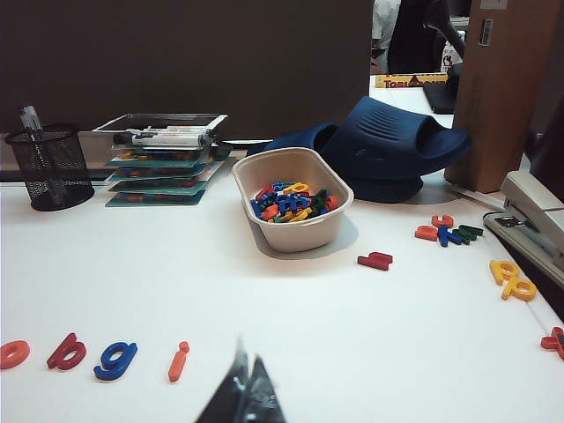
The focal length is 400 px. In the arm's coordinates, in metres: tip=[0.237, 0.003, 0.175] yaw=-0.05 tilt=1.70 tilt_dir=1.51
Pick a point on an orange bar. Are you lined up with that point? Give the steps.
Orange bar: at (177, 362)
Where the gripper would land if lowered straight down: below the image
Error right in the image ≈ -0.083 m
Error up in the image ≈ 0.153 m
Image right, in the arm's axes = (cos(yaw), sin(yaw)) = (cos(-0.05), sin(-0.05)) = (0.999, -0.050)
Image up, in the arm's axes = (-sin(yaw), cos(yaw)) = (0.050, 0.999)
Move = error right × image right + error up × image up = -0.083 × (0.999, -0.050) + 0.153 × (0.050, 0.999) = (-0.075, 0.157) m
Target = tip + move = (0.237, 0.003) + (-0.075, 0.157) = (0.162, 0.160) m
Distance to move = √((-0.075)² + 0.157²) = 0.174 m
Lined up (within 0.02 m)? 0.174 ≥ 0.02, so no
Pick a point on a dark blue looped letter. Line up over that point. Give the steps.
Dark blue looped letter: at (114, 360)
Where the gripper would land if lowered straight down: below the image
Error right in the image ≈ -0.132 m
Error up in the image ≈ 0.156 m
Image right, in the arm's axes = (cos(yaw), sin(yaw)) = (cos(-0.05), sin(-0.05)) = (0.999, -0.050)
Image up, in the arm's axes = (-sin(yaw), cos(yaw)) = (0.050, 0.999)
Move = error right × image right + error up × image up = -0.132 × (0.999, -0.050) + 0.156 × (0.050, 0.999) = (-0.124, 0.162) m
Target = tip + move = (0.237, 0.003) + (-0.124, 0.162) = (0.113, 0.165) m
Distance to move = √((-0.124)² + 0.162²) = 0.204 m
Lined up before the move (within 0.02 m)? 0.204 ≥ 0.02, so no
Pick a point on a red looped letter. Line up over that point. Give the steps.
Red looped letter: at (65, 351)
Where the gripper would land if lowered straight down: below the image
Error right in the image ≈ -0.176 m
Error up in the image ≈ 0.168 m
Image right, in the arm's axes = (cos(yaw), sin(yaw)) = (cos(-0.05), sin(-0.05)) = (0.999, -0.050)
Image up, in the arm's axes = (-sin(yaw), cos(yaw)) = (0.050, 0.999)
Move = error right × image right + error up × image up = -0.176 × (0.999, -0.050) + 0.168 × (0.050, 0.999) = (-0.167, 0.177) m
Target = tip + move = (0.237, 0.003) + (-0.167, 0.177) = (0.070, 0.180) m
Distance to move = √((-0.167)² + 0.177²) = 0.243 m
Lined up before the move (within 0.02 m)? 0.243 ≥ 0.02, so no
